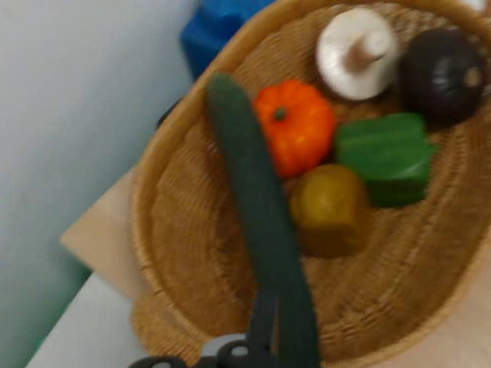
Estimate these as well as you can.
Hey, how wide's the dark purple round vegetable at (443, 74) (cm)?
7.0 centimetres
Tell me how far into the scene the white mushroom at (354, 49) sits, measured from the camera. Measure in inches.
20.0 inches
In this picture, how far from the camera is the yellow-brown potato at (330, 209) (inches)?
16.4 inches
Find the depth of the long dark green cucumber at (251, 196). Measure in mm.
422 millimetres
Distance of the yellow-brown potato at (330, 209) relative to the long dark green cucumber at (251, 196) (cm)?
5.7 centimetres
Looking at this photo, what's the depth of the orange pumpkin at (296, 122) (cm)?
48.3 centimetres
